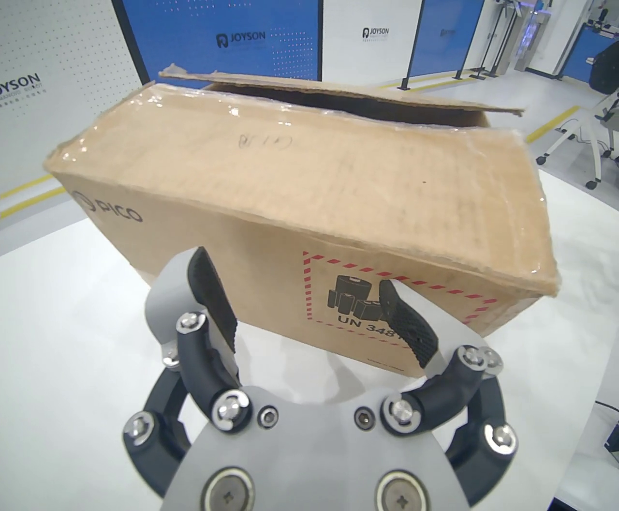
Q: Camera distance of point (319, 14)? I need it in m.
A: About 1.825 metres
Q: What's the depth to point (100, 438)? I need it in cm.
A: About 18.2 centimetres
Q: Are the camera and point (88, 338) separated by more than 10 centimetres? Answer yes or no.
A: Yes
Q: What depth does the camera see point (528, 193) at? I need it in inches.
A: About 4.6 inches
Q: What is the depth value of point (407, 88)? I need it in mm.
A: About 2918 millimetres
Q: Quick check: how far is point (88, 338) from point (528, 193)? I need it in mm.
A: About 400 millimetres
